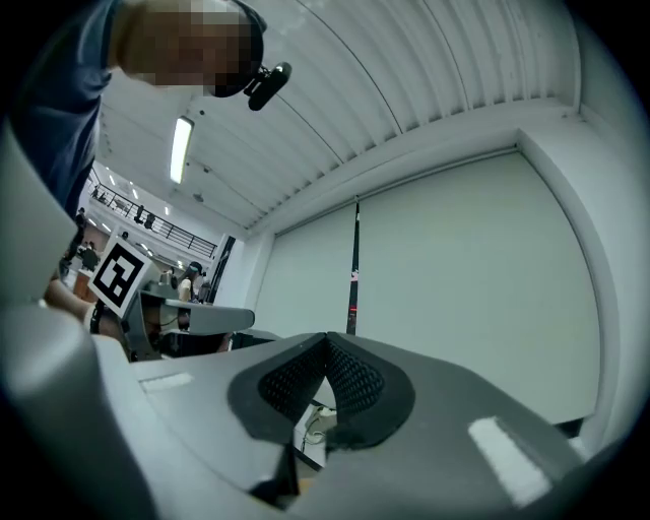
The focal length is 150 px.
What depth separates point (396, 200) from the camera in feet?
4.30

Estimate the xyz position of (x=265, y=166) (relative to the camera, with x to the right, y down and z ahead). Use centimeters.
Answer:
(-78.4, -114.5, 170.0)

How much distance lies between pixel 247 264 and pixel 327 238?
179.3cm

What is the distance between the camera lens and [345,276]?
1.38m

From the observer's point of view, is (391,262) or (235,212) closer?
(391,262)

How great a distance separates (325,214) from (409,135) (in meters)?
1.31

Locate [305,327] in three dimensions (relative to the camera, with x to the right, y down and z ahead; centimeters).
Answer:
(-22.3, 72.3, 144.7)

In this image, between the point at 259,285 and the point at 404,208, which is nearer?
the point at 404,208

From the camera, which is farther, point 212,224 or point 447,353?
point 212,224

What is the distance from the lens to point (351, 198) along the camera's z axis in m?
1.66

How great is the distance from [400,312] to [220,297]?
3.83 meters

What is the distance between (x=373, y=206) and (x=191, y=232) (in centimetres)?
766.2

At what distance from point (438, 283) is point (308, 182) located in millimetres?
1857

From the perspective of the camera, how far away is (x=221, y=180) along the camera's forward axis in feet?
6.29

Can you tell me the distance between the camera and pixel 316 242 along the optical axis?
1.87 meters

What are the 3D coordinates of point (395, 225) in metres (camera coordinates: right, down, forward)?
(0.586, -0.258, 1.232)

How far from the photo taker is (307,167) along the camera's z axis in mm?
1688

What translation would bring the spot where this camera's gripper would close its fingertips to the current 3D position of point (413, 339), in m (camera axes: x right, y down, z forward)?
(0.562, 0.485, 0.722)

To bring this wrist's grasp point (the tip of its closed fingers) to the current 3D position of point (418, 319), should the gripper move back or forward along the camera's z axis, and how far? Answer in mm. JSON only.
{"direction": "forward", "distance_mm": 752}

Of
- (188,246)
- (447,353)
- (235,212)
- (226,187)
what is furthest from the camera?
(188,246)

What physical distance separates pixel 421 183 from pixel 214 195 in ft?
10.02

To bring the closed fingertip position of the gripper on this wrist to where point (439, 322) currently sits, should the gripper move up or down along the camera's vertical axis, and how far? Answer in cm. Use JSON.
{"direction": "down", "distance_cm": 35.4}

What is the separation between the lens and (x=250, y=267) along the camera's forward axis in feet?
8.17

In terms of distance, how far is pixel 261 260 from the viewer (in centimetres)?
249.7

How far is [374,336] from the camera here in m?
1.02

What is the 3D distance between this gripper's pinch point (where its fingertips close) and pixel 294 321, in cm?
165.5

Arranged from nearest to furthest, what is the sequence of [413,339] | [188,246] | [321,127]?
1. [413,339]
2. [321,127]
3. [188,246]
